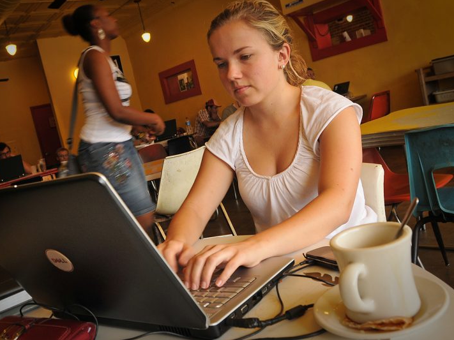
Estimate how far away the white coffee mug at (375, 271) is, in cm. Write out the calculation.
Opposite edges: (368, 223), (381, 320)
Real size ≈ 11.6 cm
Apparent size = √((381 - 368)² + (320 - 223)²) = 98 px
Focal length ≈ 470 px
Depth = focal length · real size / apparent size = 470 · 11.6 / 98 = 55.6 cm
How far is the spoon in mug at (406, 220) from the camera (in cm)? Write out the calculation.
Opposite edges: (416, 197), (396, 238)
Real size ≈ 5.7 cm
Apparent size = √((416 - 396)² + (238 - 197)²) = 46 px
Depth = focal length · real size / apparent size = 470 · 5.7 / 46 = 58.2 cm
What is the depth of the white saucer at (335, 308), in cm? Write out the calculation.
Opposite edges: (314, 317), (450, 300)
Real size ≈ 17.3 cm
Apparent size = √((450 - 314)² + (317 - 300)²) = 137 px
Depth = focal length · real size / apparent size = 470 · 17.3 / 137 = 59.4 cm
